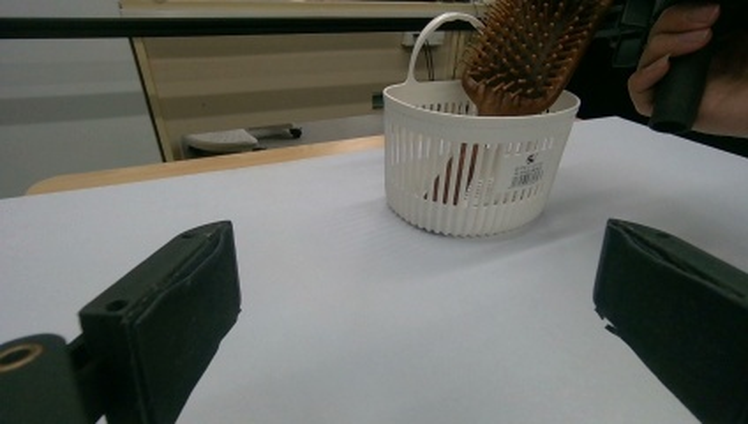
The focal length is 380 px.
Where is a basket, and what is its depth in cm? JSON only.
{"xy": [471, 165], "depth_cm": 27.2}
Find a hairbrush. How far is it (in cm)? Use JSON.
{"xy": [526, 52], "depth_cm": 29.3}
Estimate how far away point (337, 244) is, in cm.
29.7
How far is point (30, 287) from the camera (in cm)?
24.8
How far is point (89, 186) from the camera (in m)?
0.418
